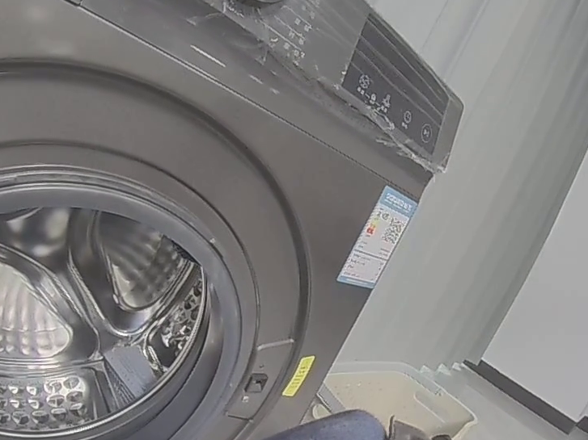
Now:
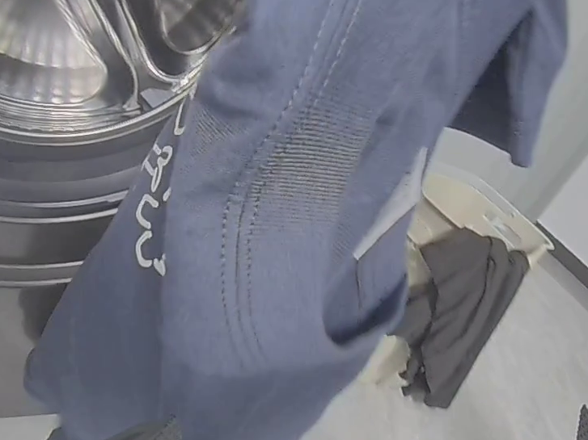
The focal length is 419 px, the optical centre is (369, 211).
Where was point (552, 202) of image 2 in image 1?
[492, 339]
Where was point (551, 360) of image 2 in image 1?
out of view
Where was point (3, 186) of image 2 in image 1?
out of view
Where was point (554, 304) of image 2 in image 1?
out of view
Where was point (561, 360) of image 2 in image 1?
out of view
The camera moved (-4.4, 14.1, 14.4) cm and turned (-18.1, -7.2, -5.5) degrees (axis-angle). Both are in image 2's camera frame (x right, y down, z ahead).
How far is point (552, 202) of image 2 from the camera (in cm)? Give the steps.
In image 1: (492, 339)
Lens distortion: too large to triangulate
Depth by eye ≈ 238.1 cm
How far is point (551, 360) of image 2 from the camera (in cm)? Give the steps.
In image 1: out of view, so can't triangulate
Depth by eye ≈ 123.3 cm
